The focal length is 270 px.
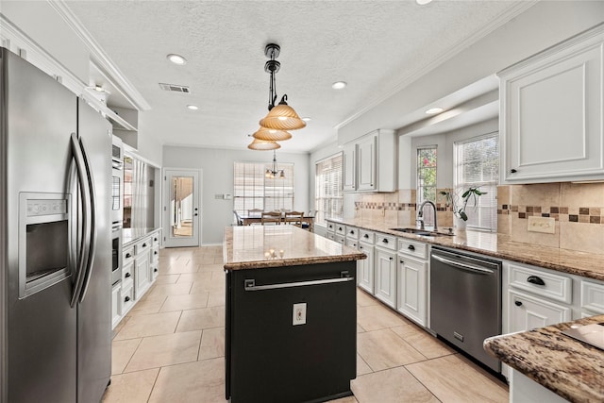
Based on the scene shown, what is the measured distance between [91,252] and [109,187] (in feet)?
1.96

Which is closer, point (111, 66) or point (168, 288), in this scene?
point (111, 66)

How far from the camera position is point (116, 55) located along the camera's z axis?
8.42 ft

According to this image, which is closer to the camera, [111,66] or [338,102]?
[111,66]

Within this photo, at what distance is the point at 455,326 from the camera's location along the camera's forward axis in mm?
2166

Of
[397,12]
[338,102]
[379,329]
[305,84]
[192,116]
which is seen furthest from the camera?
[192,116]

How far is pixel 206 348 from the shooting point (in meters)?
2.29

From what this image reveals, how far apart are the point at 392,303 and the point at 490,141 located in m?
2.08

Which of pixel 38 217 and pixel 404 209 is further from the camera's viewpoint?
pixel 404 209

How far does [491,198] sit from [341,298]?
2309 millimetres

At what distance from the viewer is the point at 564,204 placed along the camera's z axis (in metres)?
1.98

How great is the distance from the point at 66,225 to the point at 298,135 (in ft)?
16.0

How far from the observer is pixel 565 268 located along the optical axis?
146 cm

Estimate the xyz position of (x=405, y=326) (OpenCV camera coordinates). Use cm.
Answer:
(104, 126, 270)

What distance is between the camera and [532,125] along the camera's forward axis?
6.01 ft

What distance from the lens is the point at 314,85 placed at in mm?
3240

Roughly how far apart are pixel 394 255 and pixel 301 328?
1657mm

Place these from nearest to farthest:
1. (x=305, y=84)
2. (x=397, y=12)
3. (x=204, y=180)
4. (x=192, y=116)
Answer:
(x=397, y=12) → (x=305, y=84) → (x=192, y=116) → (x=204, y=180)

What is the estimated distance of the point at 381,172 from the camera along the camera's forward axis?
3.81 metres

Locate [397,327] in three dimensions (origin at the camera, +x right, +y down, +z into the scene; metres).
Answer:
(0.95, 1.26, 2.65)

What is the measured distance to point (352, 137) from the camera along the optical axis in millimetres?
4441

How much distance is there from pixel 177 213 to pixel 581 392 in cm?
730

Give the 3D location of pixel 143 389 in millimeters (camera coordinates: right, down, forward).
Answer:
(-1065, 1266, 1802)
